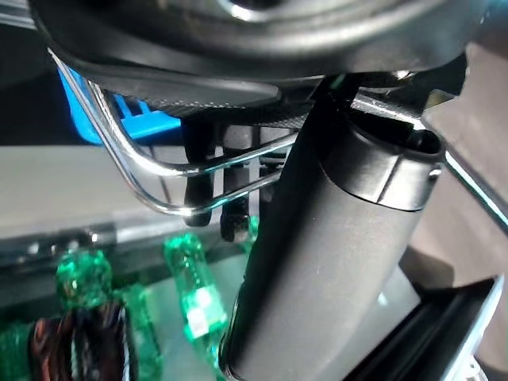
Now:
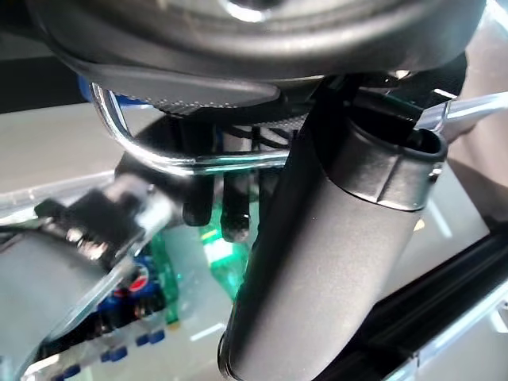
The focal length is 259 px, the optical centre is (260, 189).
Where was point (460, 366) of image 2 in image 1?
out of view
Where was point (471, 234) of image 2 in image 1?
[405, 303]
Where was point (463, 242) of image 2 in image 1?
[399, 313]
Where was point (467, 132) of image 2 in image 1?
hidden
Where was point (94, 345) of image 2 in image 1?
out of view
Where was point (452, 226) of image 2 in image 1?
[387, 295]
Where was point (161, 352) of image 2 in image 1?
out of view
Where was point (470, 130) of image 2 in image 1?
hidden
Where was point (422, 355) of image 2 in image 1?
out of view
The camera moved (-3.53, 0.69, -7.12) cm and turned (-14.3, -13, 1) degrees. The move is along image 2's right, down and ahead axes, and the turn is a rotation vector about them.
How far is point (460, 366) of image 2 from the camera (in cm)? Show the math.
Match in image 1: out of view, so can't triangulate
Estimated depth ≈ 64.0 cm
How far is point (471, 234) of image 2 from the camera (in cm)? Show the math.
Match in image 1: (405, 303)
Lens distortion: small
With the camera's turn undone = (405, 303) rotated by (14.3, 13, -1) degrees = (480, 241)
Disparity in x = 480 − 471 = 9 px, too small to triangulate
Estimated depth ≈ 82.5 cm
